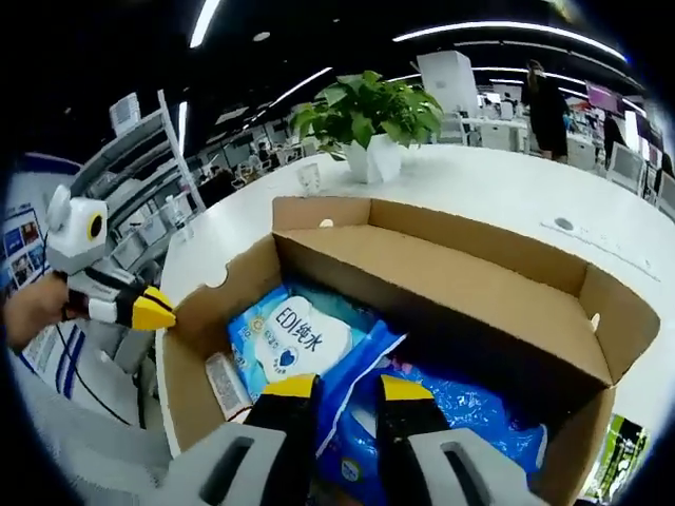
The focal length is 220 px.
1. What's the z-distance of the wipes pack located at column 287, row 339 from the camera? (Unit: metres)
0.172 metres
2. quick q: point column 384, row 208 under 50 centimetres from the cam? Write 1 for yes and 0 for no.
1
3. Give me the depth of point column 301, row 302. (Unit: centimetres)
20.8 centimetres
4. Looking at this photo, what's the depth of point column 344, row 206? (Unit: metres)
0.284 metres
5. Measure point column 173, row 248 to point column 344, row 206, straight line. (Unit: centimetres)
89.0 centimetres
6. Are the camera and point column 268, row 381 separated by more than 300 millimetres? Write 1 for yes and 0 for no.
0
